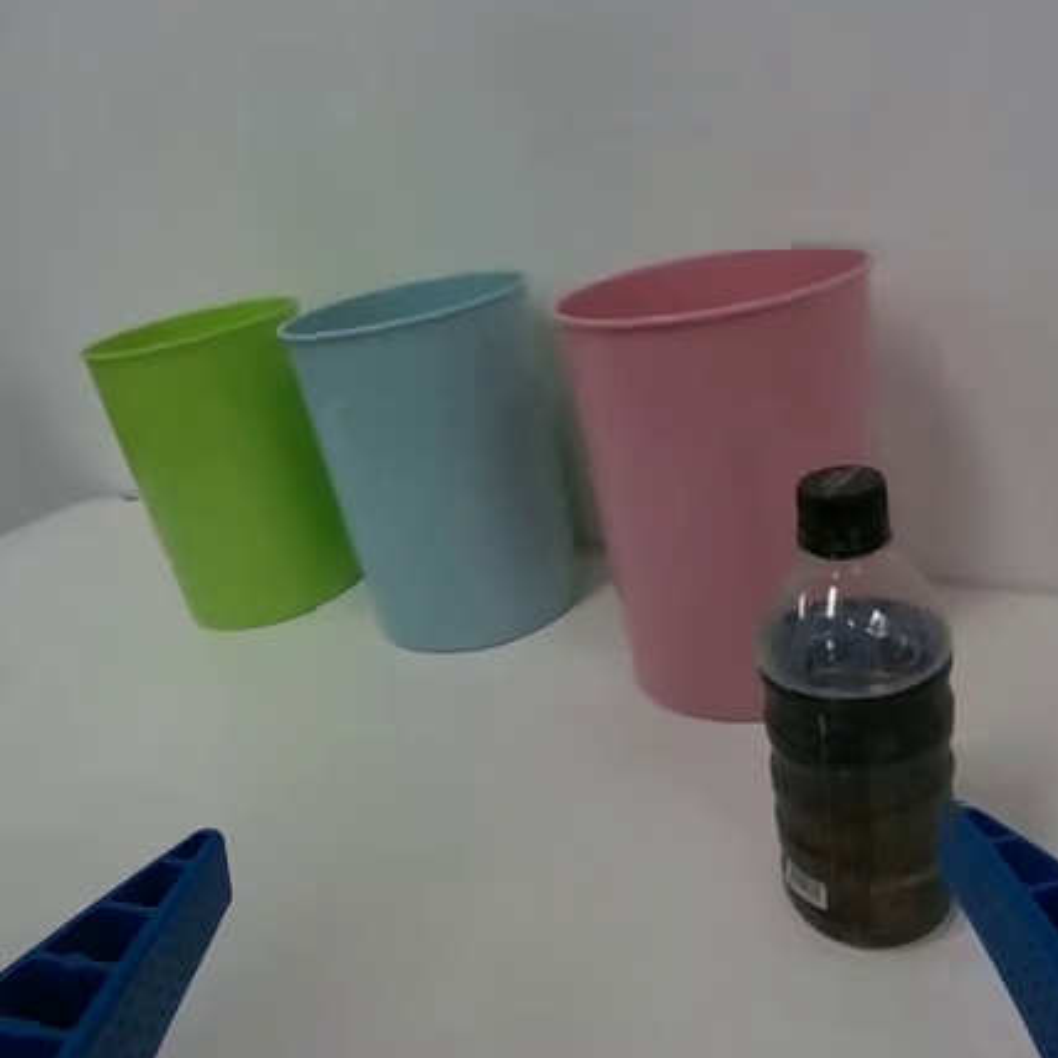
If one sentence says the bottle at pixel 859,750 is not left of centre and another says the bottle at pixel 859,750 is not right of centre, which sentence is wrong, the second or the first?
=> The second
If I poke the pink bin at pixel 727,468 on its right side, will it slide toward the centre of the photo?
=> Yes
